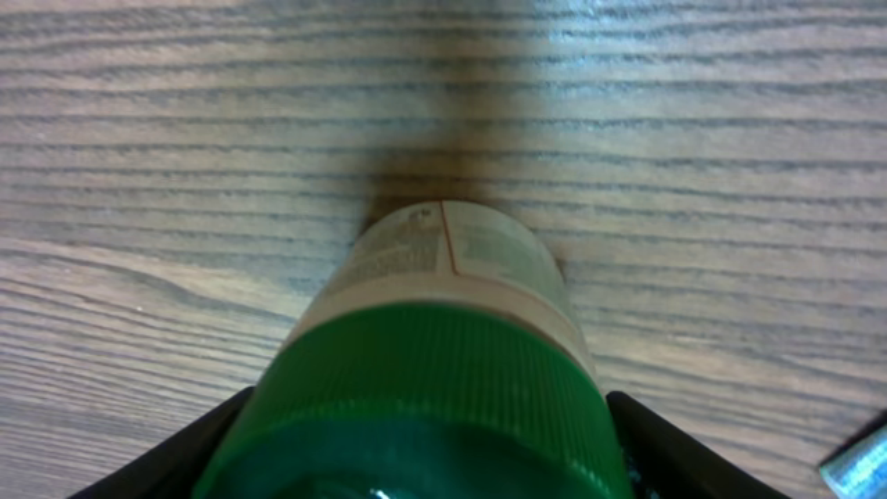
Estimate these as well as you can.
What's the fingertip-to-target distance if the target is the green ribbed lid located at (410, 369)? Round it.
4 cm.

